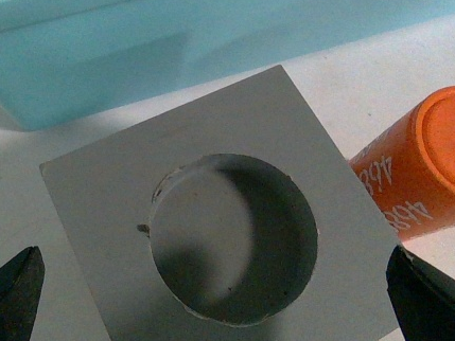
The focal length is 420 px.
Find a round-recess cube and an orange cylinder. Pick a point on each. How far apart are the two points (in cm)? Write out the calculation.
Round-recess cube: at (296, 149), depth ~ 13.5 cm
Orange cylinder: at (440, 161), depth ~ 13.7 cm
Difference across the image ~ 4.8 cm
Depth difference = 13.7 - 13.5 = 0.2 cm
Total distance = sqrt(difference across the image**2 + depth difference**2) = sqrt(4.8**2 + 0.2**2) = 4.8 cm
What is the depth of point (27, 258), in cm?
9.2
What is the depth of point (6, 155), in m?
0.213
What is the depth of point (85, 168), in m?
0.129
